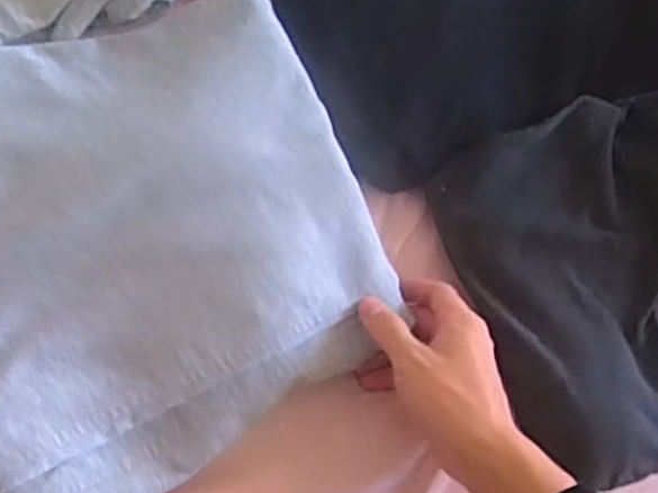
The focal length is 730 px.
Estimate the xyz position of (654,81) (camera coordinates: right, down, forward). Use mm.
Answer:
(233, -116, 599)

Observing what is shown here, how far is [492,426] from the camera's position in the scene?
43.2cm

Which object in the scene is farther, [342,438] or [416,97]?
[416,97]

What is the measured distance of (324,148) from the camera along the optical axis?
50.5 centimetres

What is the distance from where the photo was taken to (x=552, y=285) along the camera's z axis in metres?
0.549

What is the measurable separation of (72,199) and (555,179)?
338mm

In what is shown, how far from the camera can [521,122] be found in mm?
571

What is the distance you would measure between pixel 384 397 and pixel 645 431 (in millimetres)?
175

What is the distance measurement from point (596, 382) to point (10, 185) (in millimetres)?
408

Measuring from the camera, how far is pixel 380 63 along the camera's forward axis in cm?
55.2

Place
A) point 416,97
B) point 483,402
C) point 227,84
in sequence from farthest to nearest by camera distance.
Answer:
point 416,97, point 227,84, point 483,402

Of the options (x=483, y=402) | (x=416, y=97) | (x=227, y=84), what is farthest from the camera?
(x=416, y=97)

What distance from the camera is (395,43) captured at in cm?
55.5

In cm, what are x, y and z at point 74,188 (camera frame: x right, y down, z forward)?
(-15.9, -3.6, 44.9)

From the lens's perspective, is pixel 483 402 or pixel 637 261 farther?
pixel 637 261

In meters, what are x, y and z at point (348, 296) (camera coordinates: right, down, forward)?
(0.012, 0.034, 0.494)

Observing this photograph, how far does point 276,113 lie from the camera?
49.9 cm

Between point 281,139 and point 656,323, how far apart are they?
30.2cm

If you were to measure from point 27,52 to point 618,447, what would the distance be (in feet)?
1.553

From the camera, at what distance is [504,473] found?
1.368 ft

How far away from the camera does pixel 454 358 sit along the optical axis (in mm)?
458

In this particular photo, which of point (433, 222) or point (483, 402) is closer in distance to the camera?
point (483, 402)
